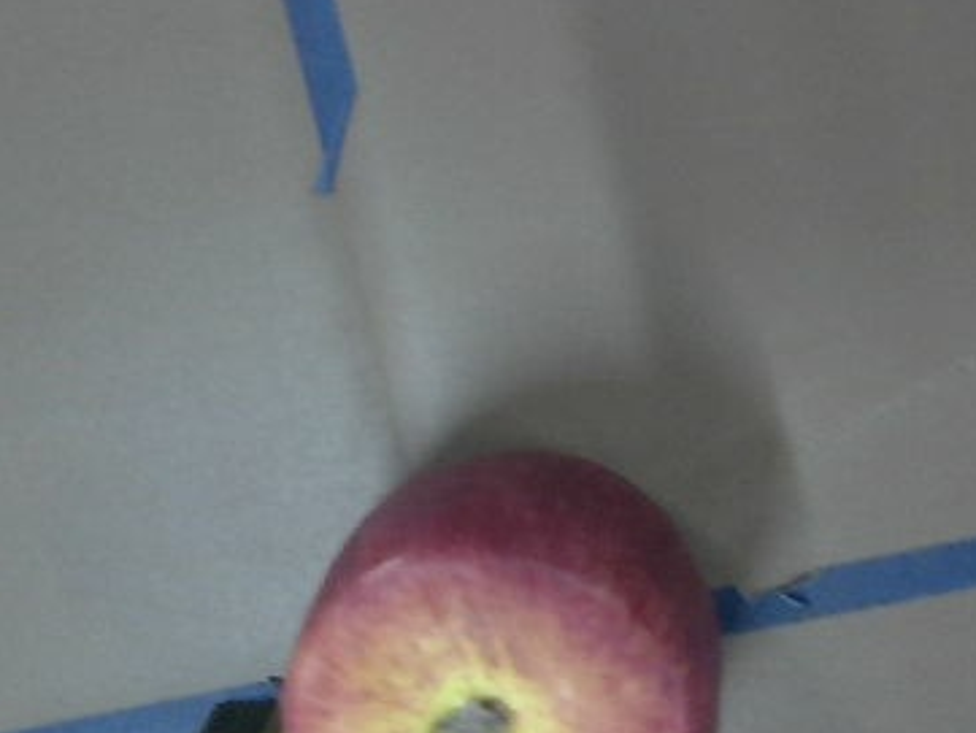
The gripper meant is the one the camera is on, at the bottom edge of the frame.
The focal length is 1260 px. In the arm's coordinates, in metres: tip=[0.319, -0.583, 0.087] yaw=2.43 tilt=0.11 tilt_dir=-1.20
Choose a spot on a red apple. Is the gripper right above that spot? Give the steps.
Red apple: pixel (498, 680)
Where the gripper would land: (664, 627)
Offset right in the image ≈ -0.025 m
Offset up in the image ≈ -0.008 m
Image right, in the arm's axes = (cos(yaw), sin(yaw)) = (cos(2.43), sin(2.43)) = (-0.757, 0.653)
Image up, in the arm's axes = (-sin(yaw), cos(yaw)) = (-0.653, -0.757)
Move = offset right · image right + offset up · image up = -0.025 · (-0.757, 0.653) + (-0.008) · (-0.653, -0.757) = (0.024, -0.010) m
Goal = tip + move = (0.319, -0.583) + (0.024, -0.010) = (0.343, -0.593) m
Distance to move = √(0.024² + (-0.010)²) = 0.026 m
Lined up (within 0.02 m)? 0.026 ≥ 0.02, so no
